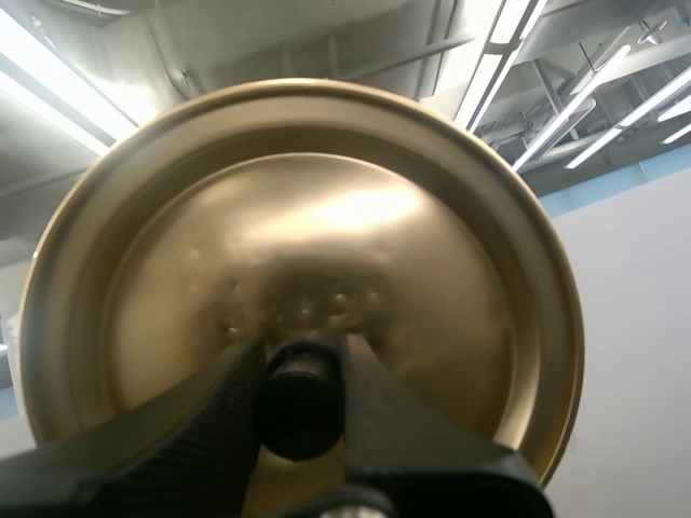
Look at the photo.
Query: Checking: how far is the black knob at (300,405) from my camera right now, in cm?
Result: approximately 10.9cm
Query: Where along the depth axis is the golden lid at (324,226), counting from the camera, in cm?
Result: approximately 14.3cm
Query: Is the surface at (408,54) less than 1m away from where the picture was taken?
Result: no
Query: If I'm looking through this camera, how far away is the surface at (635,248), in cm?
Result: approximately 53.9cm
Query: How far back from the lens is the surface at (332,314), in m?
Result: approximately 0.146m
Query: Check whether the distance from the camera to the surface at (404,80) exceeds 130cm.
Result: yes
